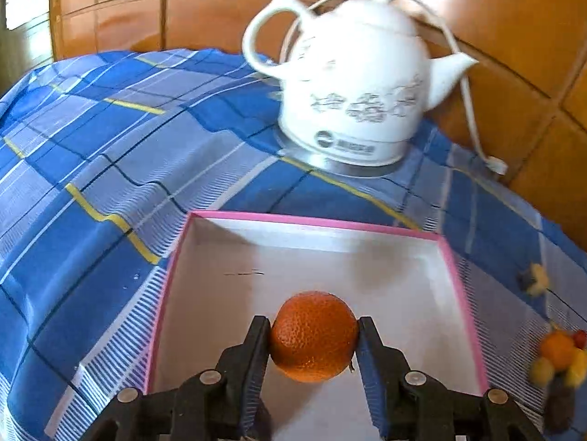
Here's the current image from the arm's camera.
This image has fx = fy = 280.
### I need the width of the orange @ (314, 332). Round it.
3 cm

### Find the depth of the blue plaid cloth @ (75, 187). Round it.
18 cm

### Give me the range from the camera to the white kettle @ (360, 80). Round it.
20 cm

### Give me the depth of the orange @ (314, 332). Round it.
10 cm

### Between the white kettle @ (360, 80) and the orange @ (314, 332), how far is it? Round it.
20 cm

